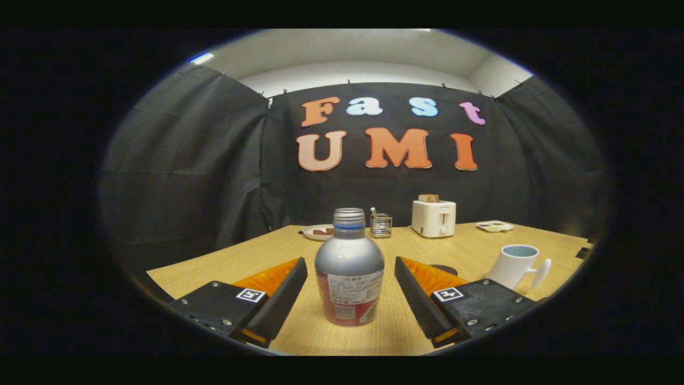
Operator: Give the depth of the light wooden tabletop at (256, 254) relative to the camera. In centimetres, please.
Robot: 42.7
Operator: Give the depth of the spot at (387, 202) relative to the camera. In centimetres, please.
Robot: 96.3
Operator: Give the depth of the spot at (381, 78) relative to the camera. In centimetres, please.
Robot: 98.4
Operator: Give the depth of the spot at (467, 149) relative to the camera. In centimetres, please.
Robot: 82.1
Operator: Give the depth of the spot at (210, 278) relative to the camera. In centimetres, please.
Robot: 22.7
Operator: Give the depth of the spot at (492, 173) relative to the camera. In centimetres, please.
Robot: 78.5
